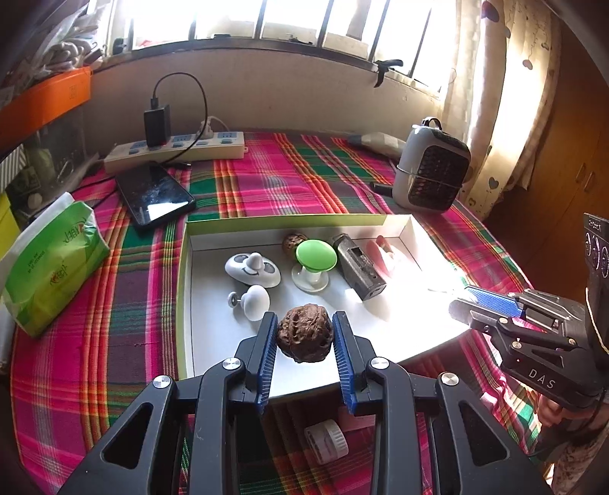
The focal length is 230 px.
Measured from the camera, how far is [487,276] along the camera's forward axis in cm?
27.1

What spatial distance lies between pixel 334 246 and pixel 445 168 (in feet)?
0.731

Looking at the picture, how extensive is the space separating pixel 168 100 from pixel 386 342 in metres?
0.561

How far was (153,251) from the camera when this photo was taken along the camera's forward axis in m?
0.196

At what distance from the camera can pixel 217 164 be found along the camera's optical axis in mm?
324

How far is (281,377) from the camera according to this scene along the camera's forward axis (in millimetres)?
146

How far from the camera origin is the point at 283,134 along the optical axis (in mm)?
466

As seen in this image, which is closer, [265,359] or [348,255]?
[265,359]

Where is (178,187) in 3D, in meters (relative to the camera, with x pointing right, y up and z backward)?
(-0.158, 0.089, -0.255)

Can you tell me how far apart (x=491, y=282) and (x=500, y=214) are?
2.707 feet

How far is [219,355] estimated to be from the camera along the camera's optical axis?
14.7cm

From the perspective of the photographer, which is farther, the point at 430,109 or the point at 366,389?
the point at 430,109

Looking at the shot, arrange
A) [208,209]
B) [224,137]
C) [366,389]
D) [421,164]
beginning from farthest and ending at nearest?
[224,137]
[421,164]
[208,209]
[366,389]

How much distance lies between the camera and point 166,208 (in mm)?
227

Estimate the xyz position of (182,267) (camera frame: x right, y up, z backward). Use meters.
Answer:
(-0.090, -0.006, -0.156)

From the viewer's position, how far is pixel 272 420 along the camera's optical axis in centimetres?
12.6

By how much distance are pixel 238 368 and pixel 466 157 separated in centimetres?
37.7

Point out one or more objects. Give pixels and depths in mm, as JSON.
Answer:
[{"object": "tray", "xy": [183, 305], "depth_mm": 144}]
